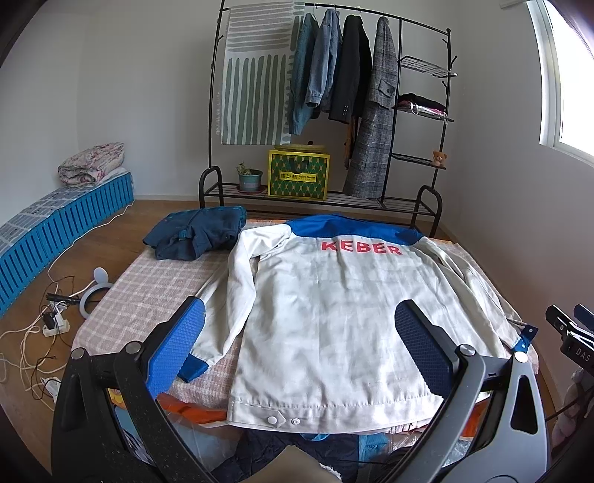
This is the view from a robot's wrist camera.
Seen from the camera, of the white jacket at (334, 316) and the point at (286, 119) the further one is the point at (286, 119).
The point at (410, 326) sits nine centimetres from the camera.
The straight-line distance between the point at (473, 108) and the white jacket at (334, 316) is one hundred eighty-three centimetres.
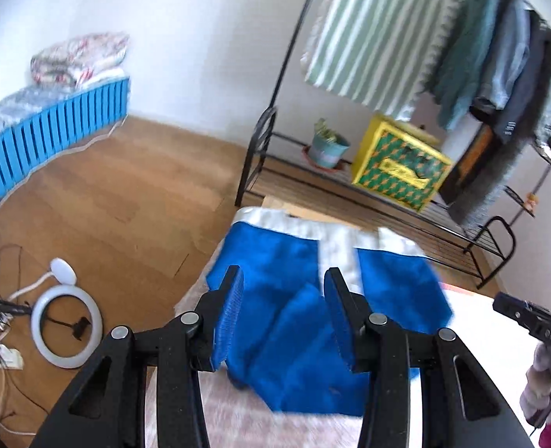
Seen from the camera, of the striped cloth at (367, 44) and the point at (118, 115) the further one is the point at (118, 115).
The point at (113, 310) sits fifty-five centimetres from the camera.
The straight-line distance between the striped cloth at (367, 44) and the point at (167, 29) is one hundred twelve centimetres.
